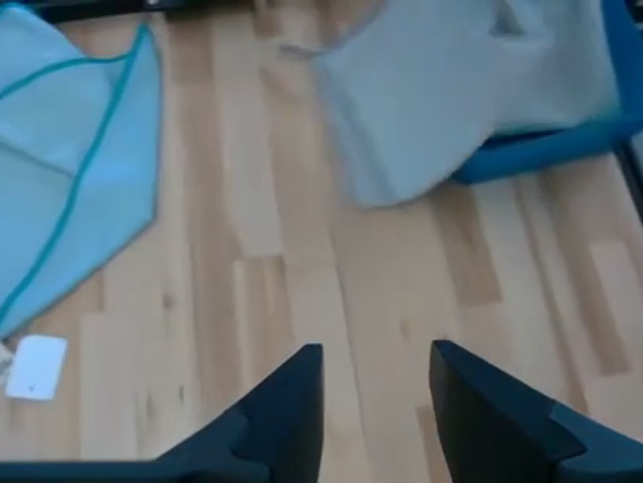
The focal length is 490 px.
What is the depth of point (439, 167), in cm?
43.6
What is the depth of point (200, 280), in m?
0.419
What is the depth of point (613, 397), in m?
0.385
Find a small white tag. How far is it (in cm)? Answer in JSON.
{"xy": [40, 356], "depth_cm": 39.7}
